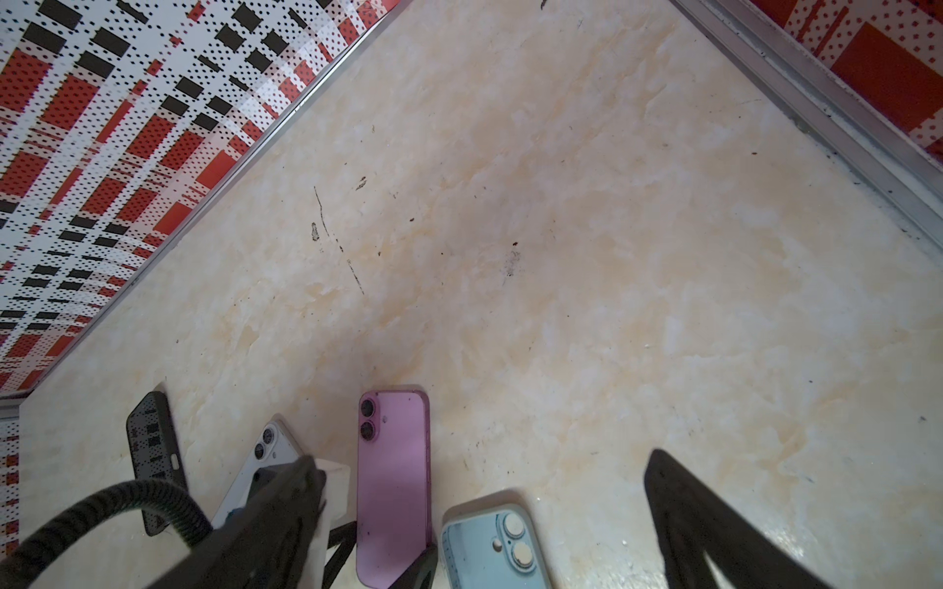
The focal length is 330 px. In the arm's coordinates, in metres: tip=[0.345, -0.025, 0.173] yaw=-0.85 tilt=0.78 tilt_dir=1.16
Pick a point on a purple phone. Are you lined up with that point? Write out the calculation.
Purple phone: pixel (394, 495)
Spot straight below the gripper: (561, 410)
Error right in the picture ≈ -0.143 m
Error up in the picture ≈ -0.070 m
Picture right, in the arm's axes = (cos(yaw), sin(yaw)) = (cos(-0.85), sin(-0.85)) = (0.660, -0.751)
Picture up, in the arm's axes = (-sin(yaw), cos(yaw)) = (0.751, 0.660)
Move = error right · picture right + error up · picture up = -0.143 · (0.660, -0.751) + (-0.070) · (0.751, 0.660) = (-0.147, 0.061) m
Goal = tip + move = (0.345, -0.025) + (-0.147, 0.061) = (0.198, 0.036) m
Distance to move = √((-0.147)² + 0.061²) = 0.159 m
Lined up (within 0.02 m)? 0.159 ≥ 0.02, so no
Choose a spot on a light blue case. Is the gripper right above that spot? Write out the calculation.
Light blue case: pixel (483, 567)
Spot straight below the gripper: (561, 410)
Error right in the picture ≈ -0.064 m
Error up in the picture ≈ -0.106 m
Picture right, in the arm's axes = (cos(yaw), sin(yaw)) = (cos(-0.85), sin(-0.85)) = (0.660, -0.751)
Picture up, in the arm's axes = (-sin(yaw), cos(yaw)) = (0.751, 0.660)
Move = error right · picture right + error up · picture up = -0.064 · (0.660, -0.751) + (-0.106) · (0.751, 0.660) = (-0.122, -0.022) m
Goal = tip + move = (0.345, -0.025) + (-0.122, -0.022) = (0.223, -0.047) m
Distance to move = √((-0.122)² + (-0.022)²) = 0.124 m
Lined up (within 0.02 m)? 0.124 ≥ 0.02, so no
